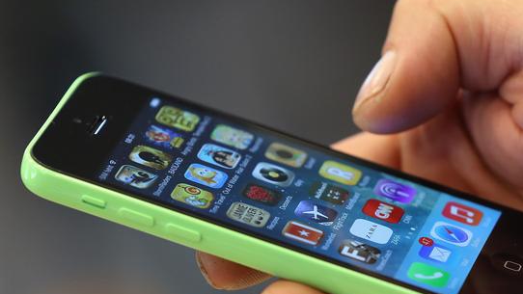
Input: Would you say pixel (86, 279) or the smartphone located at (295, 208) is farther from the camera?
Output: pixel (86, 279)
Input: which is deeper pixel (70, 248) or the phone screen located at (299, 195)
Output: pixel (70, 248)
Input: i need the depth for pixel (397, 206)
Use mm. Just the number.
Output: 310
Input: Tell me the distance from the camera to pixel (271, 170). Use mm. Just the number.
Output: 314
Input: Taking depth into account, what's the distance between the smartphone located at (295, 208) and pixel (86, 279) (mm)? Just the number.
Output: 130
